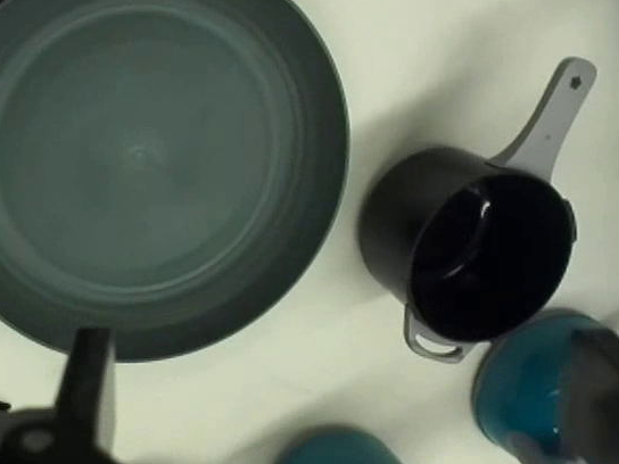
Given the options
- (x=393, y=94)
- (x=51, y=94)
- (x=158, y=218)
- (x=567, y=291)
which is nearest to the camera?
(x=51, y=94)

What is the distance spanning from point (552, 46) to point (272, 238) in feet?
0.782

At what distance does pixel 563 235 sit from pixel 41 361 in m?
0.350

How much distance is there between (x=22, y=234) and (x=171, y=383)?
0.157m

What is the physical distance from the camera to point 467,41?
22.96 inches

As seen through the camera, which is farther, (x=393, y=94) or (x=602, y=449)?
(x=393, y=94)

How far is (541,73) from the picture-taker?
61.6 centimetres

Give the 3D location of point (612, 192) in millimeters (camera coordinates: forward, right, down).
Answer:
(684, 226, -29)

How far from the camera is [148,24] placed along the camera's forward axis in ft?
1.585

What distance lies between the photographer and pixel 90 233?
0.512 m

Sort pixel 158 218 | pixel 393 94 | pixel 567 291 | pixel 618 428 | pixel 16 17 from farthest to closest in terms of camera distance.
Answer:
pixel 567 291 > pixel 393 94 > pixel 158 218 > pixel 16 17 > pixel 618 428

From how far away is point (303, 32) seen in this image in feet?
1.654

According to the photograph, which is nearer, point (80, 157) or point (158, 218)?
point (80, 157)

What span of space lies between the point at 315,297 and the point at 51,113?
232mm

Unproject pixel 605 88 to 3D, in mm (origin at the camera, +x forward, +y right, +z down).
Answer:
(645, 208, -103)

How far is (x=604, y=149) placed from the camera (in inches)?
26.17

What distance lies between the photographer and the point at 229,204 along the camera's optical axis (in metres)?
0.541

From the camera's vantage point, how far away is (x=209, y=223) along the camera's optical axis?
54.0 cm

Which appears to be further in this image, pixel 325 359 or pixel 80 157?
pixel 325 359

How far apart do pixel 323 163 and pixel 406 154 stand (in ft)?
0.254

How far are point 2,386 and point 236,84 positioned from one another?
0.817 feet

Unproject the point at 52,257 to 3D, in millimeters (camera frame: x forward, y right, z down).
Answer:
(506, -161, 16)

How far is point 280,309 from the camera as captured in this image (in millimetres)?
595
